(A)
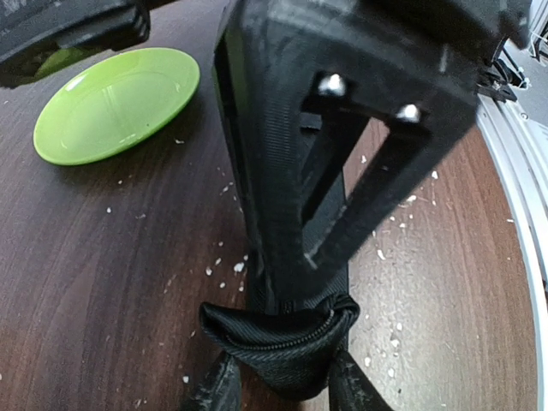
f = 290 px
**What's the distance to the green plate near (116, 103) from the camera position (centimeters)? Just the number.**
21.0

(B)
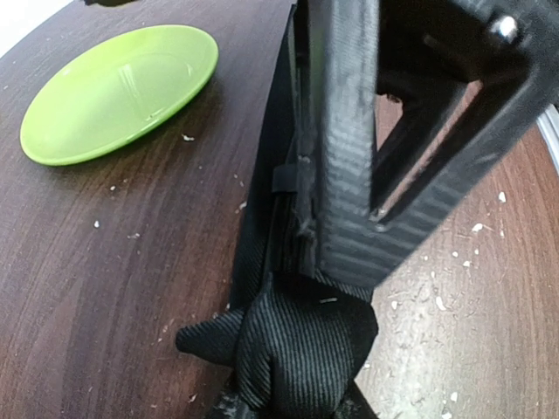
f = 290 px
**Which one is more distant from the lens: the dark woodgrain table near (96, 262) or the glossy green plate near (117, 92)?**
glossy green plate

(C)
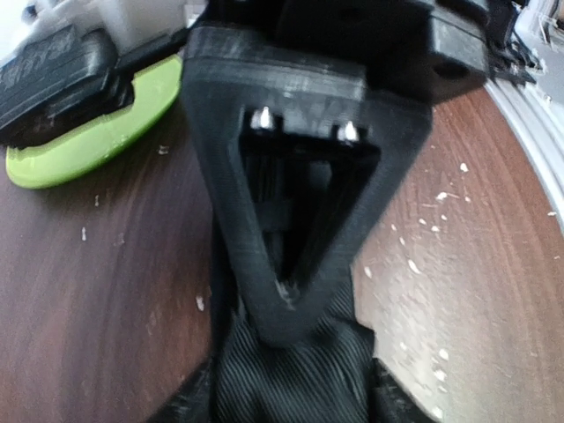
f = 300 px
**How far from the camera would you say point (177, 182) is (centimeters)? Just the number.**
14.8

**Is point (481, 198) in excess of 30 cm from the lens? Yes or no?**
no

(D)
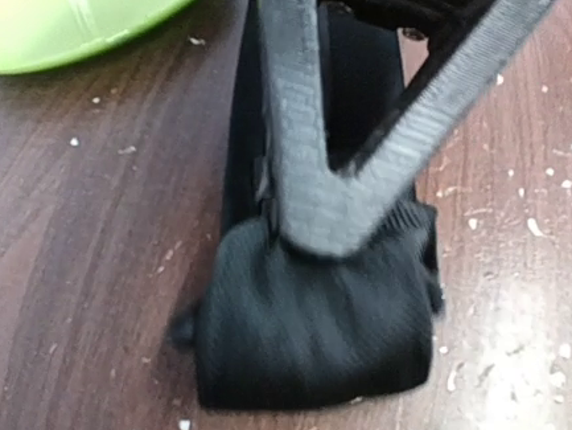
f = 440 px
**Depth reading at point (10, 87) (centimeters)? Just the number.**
17.6

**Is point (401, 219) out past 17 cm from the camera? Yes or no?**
no

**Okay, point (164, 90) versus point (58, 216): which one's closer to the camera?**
point (58, 216)

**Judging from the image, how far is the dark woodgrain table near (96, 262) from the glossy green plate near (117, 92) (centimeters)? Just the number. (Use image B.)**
13.1

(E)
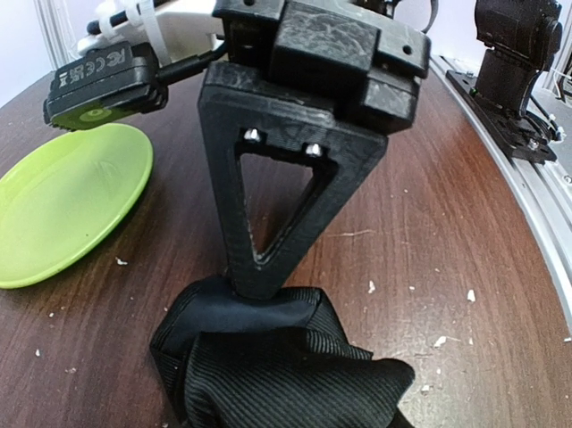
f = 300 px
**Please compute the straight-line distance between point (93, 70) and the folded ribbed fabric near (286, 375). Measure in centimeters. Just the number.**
12.3

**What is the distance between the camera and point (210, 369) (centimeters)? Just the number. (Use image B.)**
9.6

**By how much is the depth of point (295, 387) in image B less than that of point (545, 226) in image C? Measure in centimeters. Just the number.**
6.7

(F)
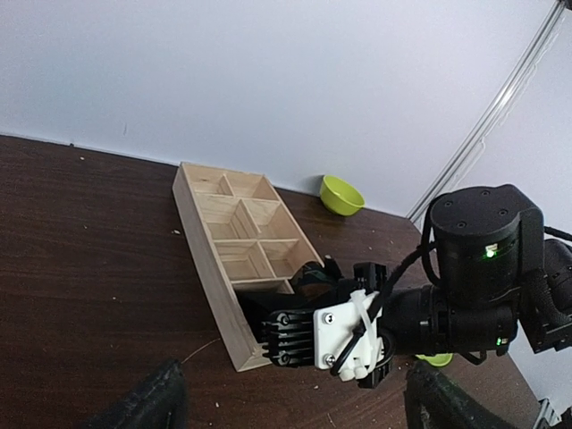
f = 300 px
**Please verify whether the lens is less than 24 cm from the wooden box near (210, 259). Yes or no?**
no

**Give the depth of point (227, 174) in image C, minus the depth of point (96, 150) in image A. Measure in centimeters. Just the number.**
-11.1

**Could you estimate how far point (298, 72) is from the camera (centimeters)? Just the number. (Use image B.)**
8.0

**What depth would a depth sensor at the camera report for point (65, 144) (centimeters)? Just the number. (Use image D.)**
15.3

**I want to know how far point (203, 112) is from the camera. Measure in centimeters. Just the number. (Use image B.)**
16.3

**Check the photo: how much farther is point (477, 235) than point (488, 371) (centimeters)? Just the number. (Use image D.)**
2.1

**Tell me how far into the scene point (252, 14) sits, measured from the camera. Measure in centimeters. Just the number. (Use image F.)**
41.4

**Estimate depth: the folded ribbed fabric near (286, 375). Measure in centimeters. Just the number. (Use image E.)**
6.9

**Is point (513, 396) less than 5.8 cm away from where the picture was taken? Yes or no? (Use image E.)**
no

